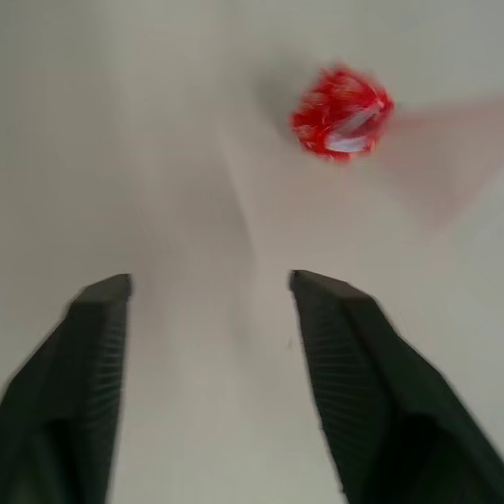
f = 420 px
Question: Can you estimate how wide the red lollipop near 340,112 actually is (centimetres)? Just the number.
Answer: 2.9

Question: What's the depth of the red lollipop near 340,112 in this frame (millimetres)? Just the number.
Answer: 130

